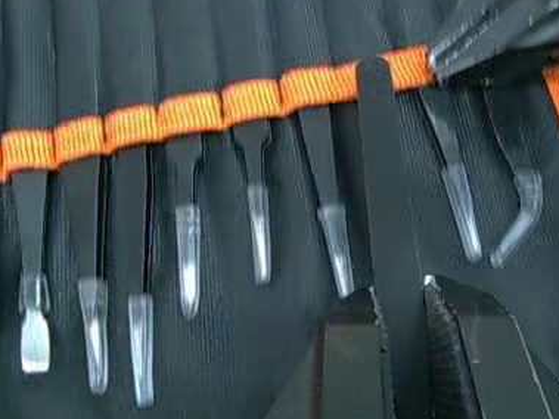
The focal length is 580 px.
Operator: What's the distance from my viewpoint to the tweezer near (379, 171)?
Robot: Approx. 4.6in.
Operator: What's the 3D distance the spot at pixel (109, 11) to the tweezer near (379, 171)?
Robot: Approx. 3.9in.
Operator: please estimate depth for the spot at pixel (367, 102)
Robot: Approx. 5.2in.
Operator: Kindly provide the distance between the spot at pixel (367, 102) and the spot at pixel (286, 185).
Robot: Approx. 1.1in.
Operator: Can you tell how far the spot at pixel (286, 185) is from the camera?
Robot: Approx. 5.7in.
